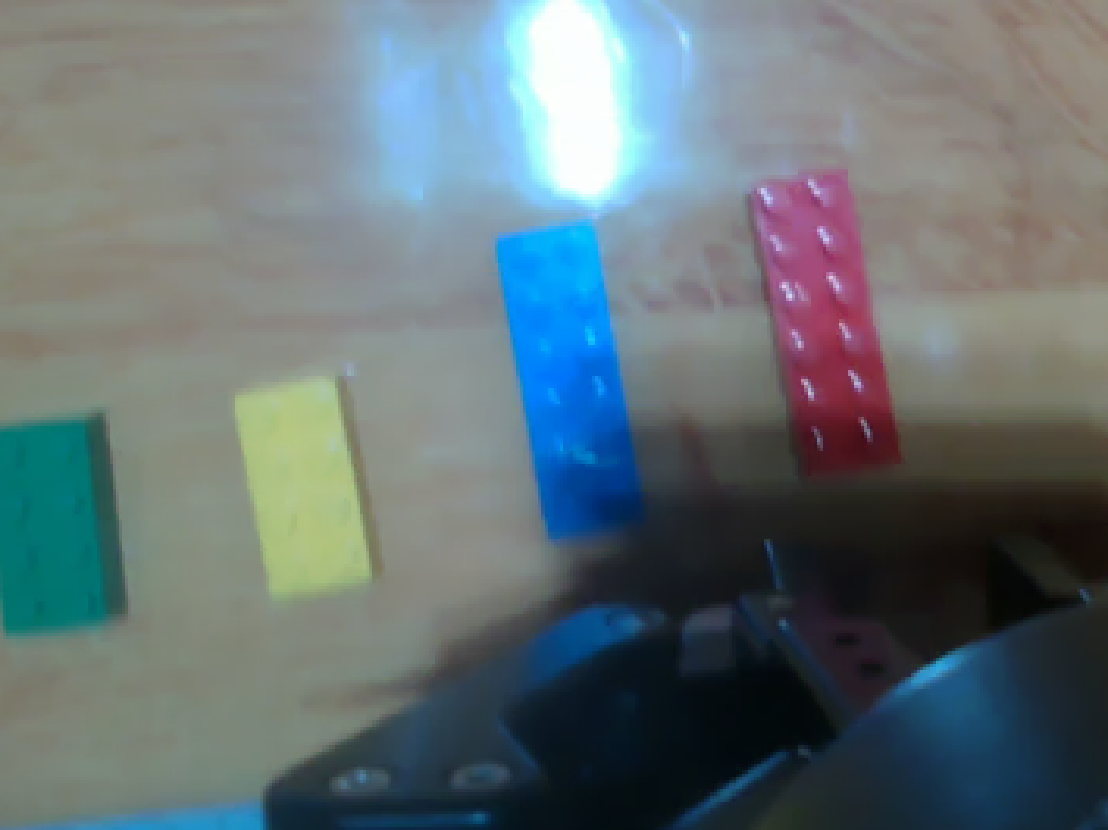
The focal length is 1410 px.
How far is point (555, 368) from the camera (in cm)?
22.6
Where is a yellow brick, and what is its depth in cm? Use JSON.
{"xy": [308, 524], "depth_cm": 22.4}
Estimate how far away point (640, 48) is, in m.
0.237
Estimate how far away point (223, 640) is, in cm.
23.3
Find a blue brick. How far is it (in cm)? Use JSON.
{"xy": [552, 270], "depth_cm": 22.7}
